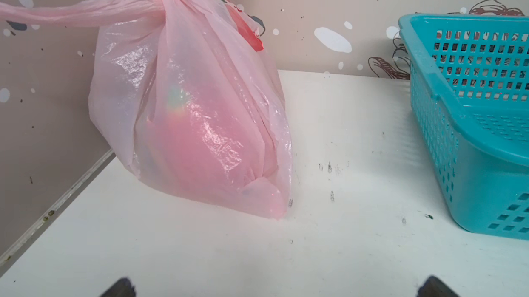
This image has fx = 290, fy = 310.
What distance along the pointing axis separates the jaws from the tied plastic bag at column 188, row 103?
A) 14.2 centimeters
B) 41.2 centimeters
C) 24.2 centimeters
A)

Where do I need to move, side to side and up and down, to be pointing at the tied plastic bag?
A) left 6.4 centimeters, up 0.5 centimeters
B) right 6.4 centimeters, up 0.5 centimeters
A)

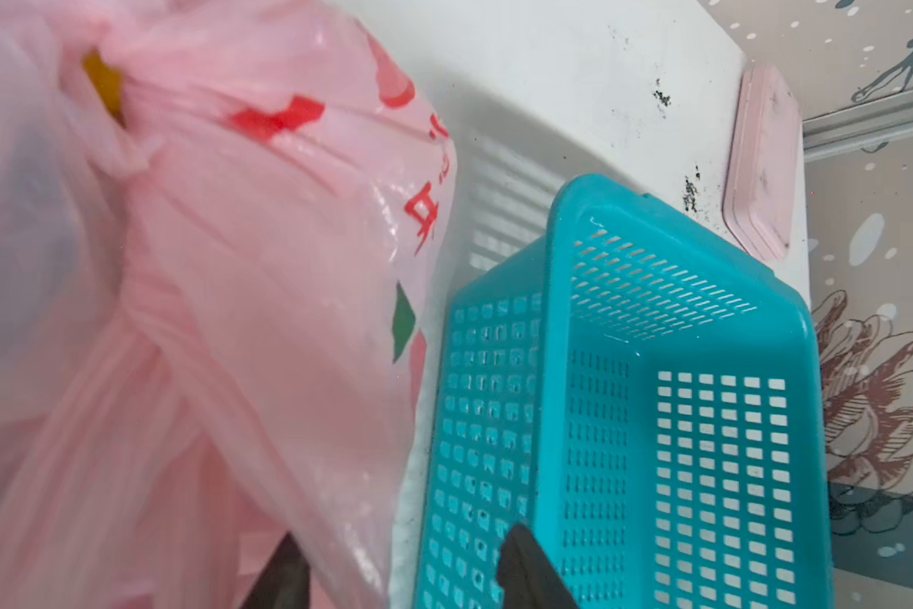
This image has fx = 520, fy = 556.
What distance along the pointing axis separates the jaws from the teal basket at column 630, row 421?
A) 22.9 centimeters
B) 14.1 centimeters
A)

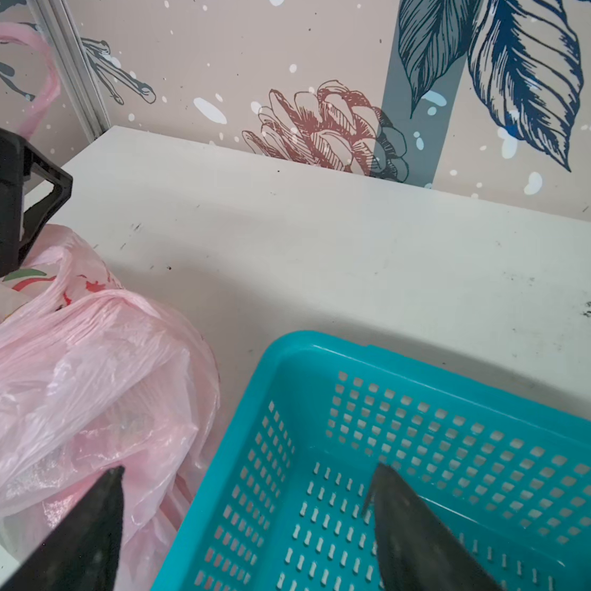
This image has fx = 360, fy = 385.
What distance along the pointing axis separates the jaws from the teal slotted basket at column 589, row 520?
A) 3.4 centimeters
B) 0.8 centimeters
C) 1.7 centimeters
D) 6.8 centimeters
D)

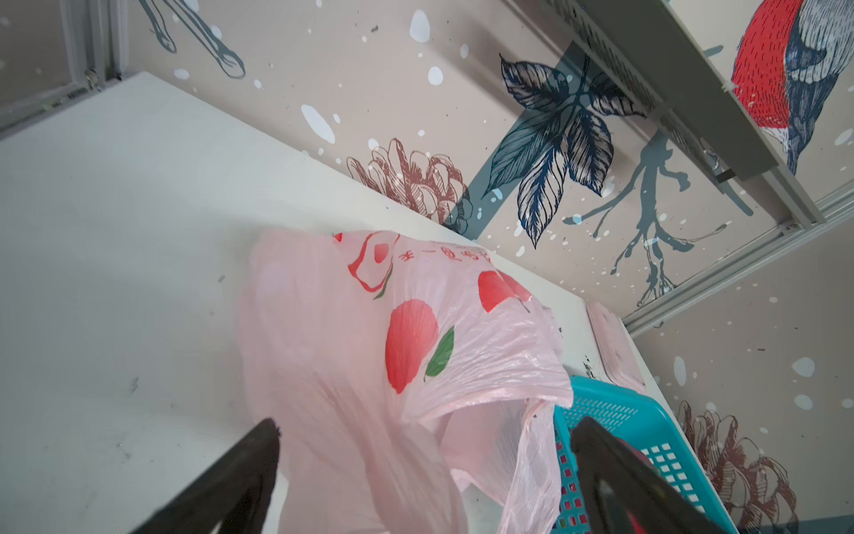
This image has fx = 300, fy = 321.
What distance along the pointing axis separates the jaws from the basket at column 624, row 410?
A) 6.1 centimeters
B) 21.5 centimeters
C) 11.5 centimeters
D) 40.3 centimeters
B)

